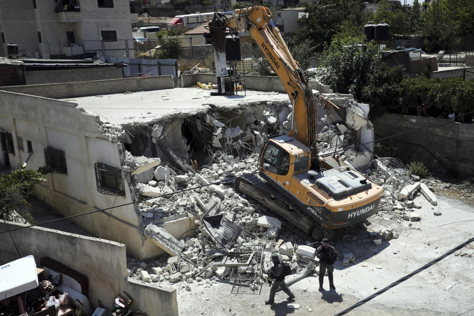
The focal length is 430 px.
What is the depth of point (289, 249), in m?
11.84
